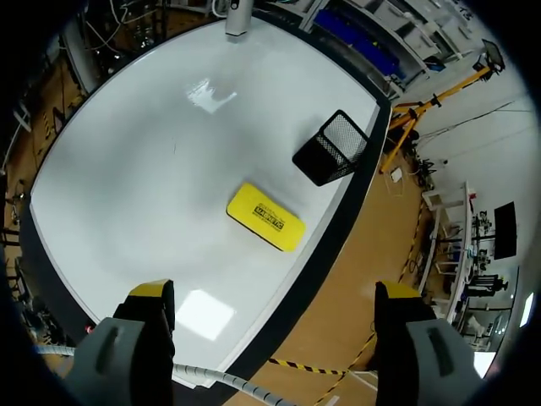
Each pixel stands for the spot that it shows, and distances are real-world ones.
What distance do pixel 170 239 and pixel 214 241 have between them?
6.5 cm

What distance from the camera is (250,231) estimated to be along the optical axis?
0.836 ft

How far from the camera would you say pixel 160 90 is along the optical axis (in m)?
0.23

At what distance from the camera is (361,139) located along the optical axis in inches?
9.38

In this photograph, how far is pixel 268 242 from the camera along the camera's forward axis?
0.824ft

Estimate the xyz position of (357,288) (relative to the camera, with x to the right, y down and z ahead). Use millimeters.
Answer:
(671, 663, 1240)

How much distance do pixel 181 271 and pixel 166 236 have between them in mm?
54

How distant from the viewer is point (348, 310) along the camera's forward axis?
46.63 inches

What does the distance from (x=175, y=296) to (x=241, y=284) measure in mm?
101

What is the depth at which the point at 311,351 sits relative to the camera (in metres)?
1.03

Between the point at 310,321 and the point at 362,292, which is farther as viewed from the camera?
the point at 362,292

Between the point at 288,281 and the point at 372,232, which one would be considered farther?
the point at 372,232

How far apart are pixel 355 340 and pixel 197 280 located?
1.69 m

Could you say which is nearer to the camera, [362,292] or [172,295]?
[172,295]

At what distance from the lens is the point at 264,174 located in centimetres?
27.6

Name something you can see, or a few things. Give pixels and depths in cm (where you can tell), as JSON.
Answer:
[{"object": "mesh holder", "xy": [331, 148]}, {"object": "eraser", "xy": [266, 216], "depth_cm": 24.1}]

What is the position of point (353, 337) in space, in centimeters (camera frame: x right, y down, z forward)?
(70.4, 116.4, 116.4)

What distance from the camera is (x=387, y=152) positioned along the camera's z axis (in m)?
1.54
